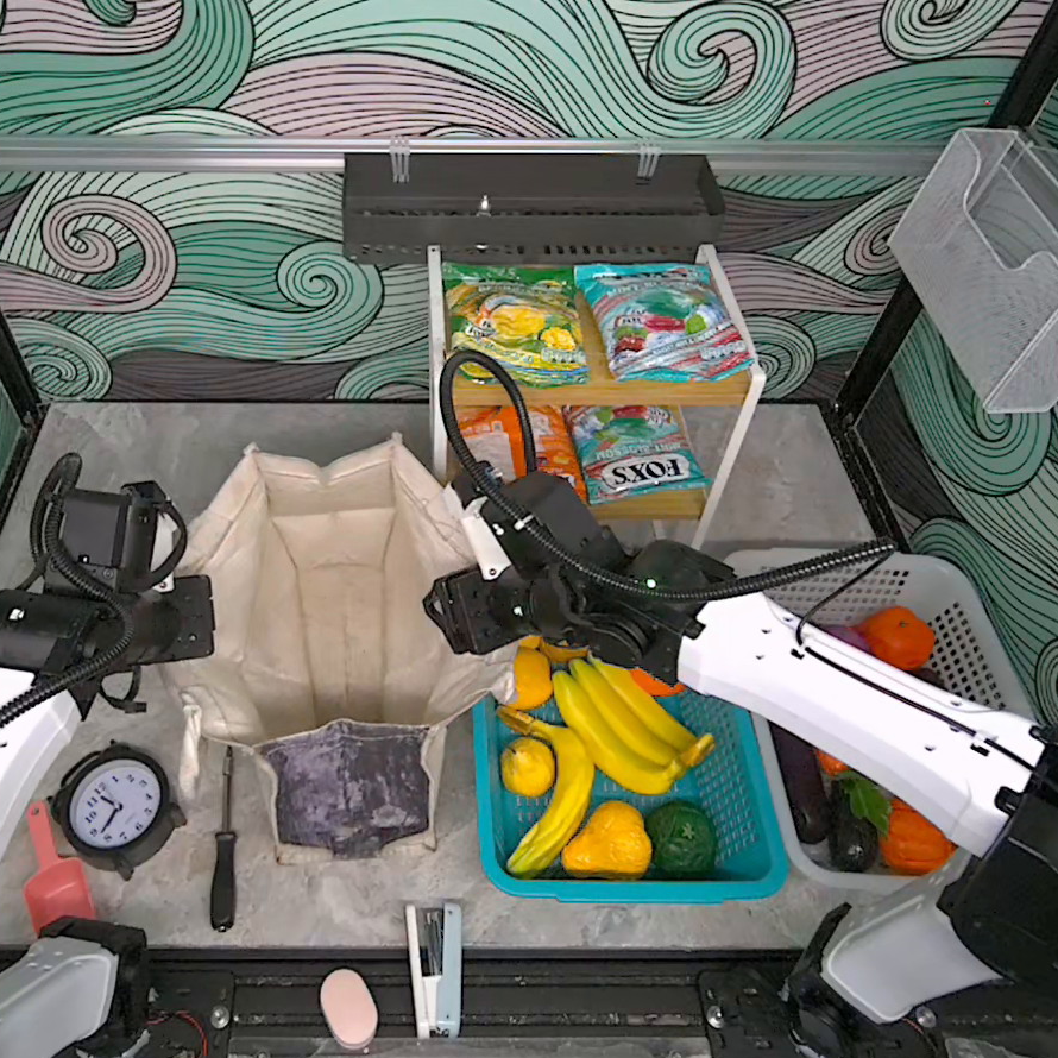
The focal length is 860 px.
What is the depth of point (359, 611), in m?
1.011
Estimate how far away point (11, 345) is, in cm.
118.1
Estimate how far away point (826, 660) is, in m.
0.492
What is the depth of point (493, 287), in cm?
81.7
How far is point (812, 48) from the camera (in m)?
0.898
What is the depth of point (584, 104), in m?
0.941
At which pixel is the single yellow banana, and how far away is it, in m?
(573, 779), 0.832 m
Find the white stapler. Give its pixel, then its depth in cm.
(436, 931), 77.3 cm
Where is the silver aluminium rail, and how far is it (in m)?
(554, 149), 0.964 m
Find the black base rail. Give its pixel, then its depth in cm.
(234, 1011), 76.0 cm
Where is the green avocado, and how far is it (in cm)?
(680, 835), 80.2 cm
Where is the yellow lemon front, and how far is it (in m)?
(528, 767), 0.847 m
